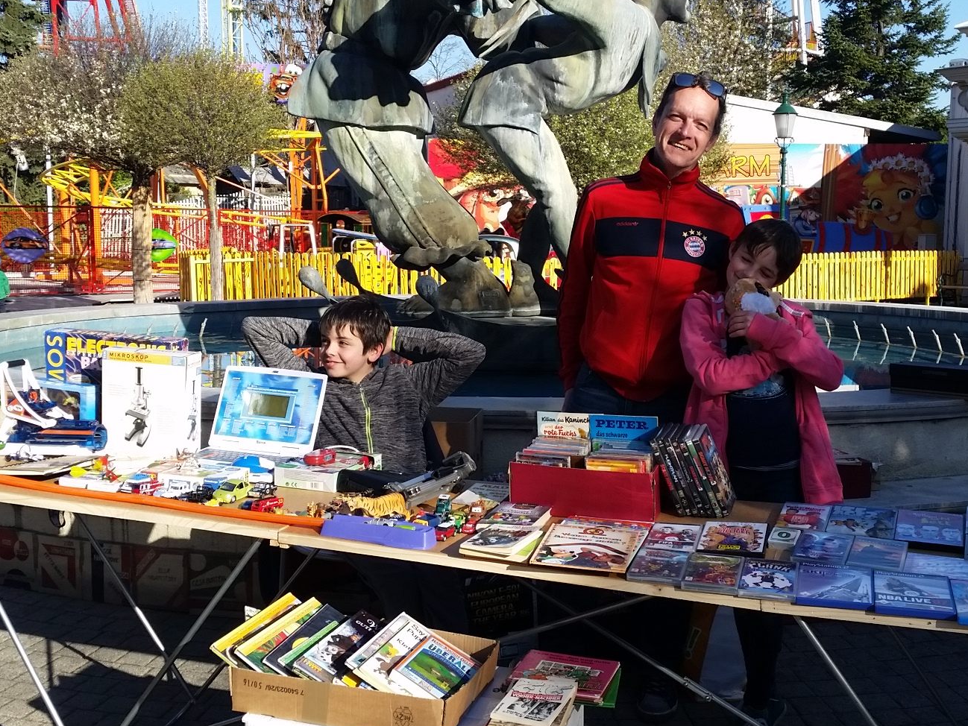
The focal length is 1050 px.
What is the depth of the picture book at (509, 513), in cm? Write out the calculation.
Edges: (481, 519), (550, 517)
Actual span: about 19.3 cm
Span in pixels = sqrt((550 - 481)^2 + (519 - 517)^2) = 69 px
Distance from the camera = focal length * actual span / span in pixels = 1050 * 19.3 / 69 = 293.7 cm
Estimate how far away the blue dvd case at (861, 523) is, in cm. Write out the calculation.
Edges: (828, 518), (895, 524)
Actual span: about 18.9 cm
Span in pixels = sqrt((895 - 828)^2 + (524 - 518)^2) = 67 px
Distance from the camera = focal length * actual span / span in pixels = 1050 * 18.9 / 67 = 296.2 cm
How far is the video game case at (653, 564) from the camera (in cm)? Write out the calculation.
Edges: (630, 563), (685, 570)
Actual span: about 13.3 cm
Span in pixels = sqrt((685 - 630)^2 + (570 - 563)^2) = 55 px
Distance from the camera = focal length * actual span / span in pixels = 1050 * 13.3 / 55 = 253.9 cm
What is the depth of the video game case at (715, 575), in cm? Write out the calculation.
Edges: (683, 571), (739, 577)
Actual span: about 13.5 cm
Span in pixels = sqrt((739 - 683)^2 + (577 - 571)^2) = 56 px
Distance from the camera = focal length * actual span / span in pixels = 1050 * 13.5 / 56 = 253.1 cm
